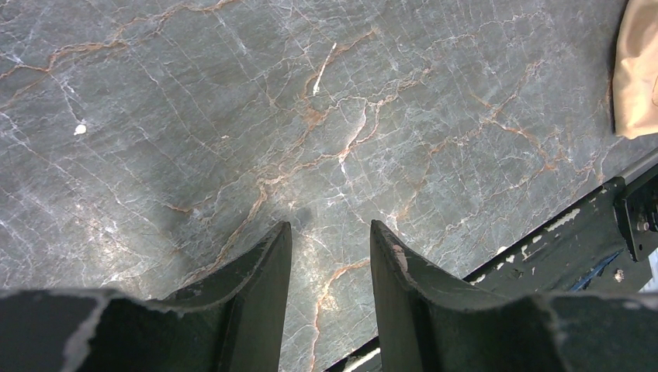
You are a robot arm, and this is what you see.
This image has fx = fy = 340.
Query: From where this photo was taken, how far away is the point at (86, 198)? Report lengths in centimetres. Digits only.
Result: 14.0
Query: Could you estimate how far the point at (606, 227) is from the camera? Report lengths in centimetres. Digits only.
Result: 30.6
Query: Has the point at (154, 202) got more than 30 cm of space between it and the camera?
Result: No
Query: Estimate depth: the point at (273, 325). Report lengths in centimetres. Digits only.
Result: 10.1
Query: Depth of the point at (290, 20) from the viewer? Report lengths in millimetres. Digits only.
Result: 178
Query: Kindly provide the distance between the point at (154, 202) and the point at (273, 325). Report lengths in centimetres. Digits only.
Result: 8.8
